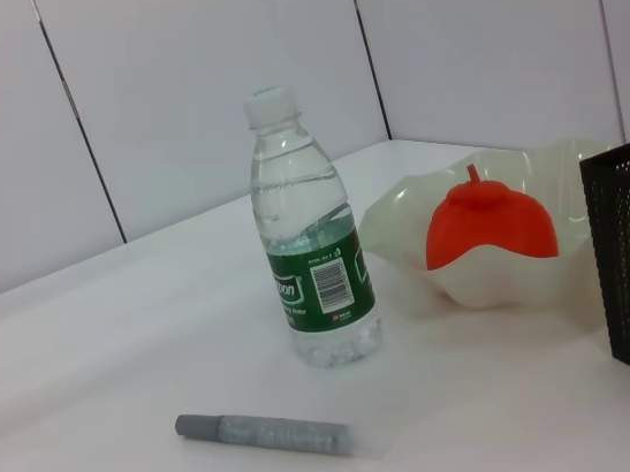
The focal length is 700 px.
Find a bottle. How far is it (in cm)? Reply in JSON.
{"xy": [305, 225], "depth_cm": 41.6}
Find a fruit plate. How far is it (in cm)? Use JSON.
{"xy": [490, 276], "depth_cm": 41.6}
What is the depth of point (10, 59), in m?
0.825
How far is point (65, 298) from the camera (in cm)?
73.9
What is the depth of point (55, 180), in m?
0.863
